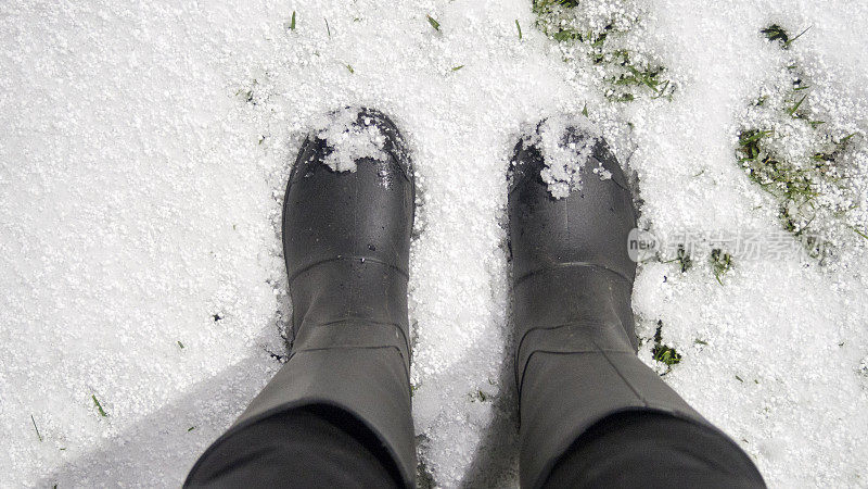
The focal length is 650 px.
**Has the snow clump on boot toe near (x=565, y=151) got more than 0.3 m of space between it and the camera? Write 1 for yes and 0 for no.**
1

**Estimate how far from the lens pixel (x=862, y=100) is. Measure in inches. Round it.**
approximately 21 in

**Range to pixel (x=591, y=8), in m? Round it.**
approximately 0.54 m

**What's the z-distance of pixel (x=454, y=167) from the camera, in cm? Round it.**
approximately 53 cm

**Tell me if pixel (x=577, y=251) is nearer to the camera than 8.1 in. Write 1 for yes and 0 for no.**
0

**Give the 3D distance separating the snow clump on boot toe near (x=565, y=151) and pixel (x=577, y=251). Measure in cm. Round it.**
approximately 8 cm

